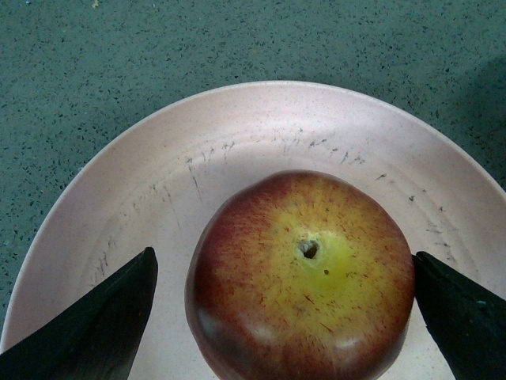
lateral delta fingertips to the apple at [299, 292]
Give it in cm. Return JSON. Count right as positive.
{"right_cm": 0.3}

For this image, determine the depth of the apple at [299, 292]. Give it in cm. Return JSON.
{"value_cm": 8.1}

